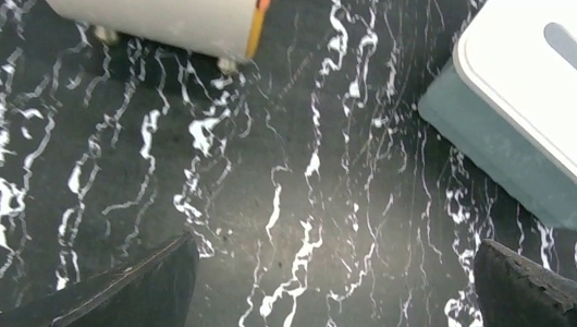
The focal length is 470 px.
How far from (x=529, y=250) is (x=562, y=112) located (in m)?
0.211

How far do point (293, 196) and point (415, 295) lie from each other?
0.591 feet

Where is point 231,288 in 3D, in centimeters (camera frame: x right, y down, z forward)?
(-5.7, 12.7, 48.3)

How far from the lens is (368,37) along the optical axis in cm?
59.5

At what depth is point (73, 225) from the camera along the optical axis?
470 millimetres

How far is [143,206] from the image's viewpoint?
487 mm

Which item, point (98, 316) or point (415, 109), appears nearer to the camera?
point (98, 316)

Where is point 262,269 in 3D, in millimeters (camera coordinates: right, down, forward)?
(-26, 111, 494)

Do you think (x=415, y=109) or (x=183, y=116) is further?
(x=415, y=109)

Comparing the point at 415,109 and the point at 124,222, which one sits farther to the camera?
the point at 415,109

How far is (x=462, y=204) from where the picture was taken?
1.843 ft

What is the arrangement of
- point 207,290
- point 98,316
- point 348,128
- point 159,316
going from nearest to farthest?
point 98,316 < point 159,316 < point 207,290 < point 348,128

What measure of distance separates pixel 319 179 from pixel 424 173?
0.133 meters

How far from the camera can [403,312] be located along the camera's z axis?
20.16 inches

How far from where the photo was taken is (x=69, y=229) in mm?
469

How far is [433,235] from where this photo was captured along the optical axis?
0.544m

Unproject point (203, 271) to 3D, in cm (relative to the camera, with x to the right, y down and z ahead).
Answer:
(-8.5, 11.0, 48.2)

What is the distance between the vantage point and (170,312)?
0.426 ft

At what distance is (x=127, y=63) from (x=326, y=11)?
0.789 feet

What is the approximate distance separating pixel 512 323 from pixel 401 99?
0.493 meters

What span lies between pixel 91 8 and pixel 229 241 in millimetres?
245

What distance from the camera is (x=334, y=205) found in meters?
0.528

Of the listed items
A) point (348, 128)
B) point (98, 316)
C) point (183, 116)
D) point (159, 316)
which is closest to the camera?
point (98, 316)
